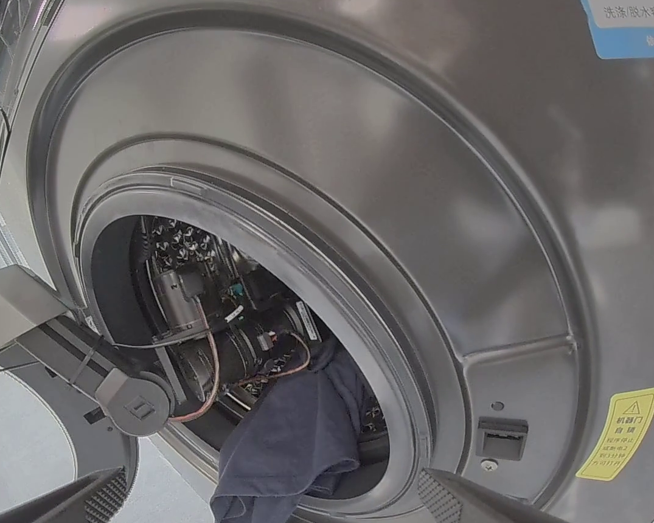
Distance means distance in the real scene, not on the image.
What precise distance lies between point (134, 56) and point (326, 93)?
0.091 meters

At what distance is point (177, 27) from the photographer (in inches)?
3.76

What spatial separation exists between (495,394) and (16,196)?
398 mm

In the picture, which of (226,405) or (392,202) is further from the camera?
(226,405)

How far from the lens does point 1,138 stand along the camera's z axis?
176mm

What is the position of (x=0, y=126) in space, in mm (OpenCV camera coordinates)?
(-257, -128, 167)

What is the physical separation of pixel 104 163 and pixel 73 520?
182 millimetres

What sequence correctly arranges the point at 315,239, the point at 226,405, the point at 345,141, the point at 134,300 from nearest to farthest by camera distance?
1. the point at 345,141
2. the point at 315,239
3. the point at 134,300
4. the point at 226,405

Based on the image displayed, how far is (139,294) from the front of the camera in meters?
0.301

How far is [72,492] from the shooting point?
0.165 feet

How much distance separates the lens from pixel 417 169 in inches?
3.69

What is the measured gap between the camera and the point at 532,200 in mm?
80

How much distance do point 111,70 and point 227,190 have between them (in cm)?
8.7

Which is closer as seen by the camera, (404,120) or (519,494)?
(404,120)

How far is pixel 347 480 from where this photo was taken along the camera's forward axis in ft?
0.786

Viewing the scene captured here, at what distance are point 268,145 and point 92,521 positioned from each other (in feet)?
0.439

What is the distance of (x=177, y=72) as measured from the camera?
0.357 feet

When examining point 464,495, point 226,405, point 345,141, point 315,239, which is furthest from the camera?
point 226,405

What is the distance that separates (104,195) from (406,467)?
0.781 ft

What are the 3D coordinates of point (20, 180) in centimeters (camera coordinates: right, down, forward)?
(-26.1, -8.5, 19.7)

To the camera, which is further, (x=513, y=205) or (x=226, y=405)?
(x=226, y=405)

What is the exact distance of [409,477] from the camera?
0.157 meters

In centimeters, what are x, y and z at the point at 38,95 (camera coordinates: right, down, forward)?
(-16.7, -11.2, 13.4)
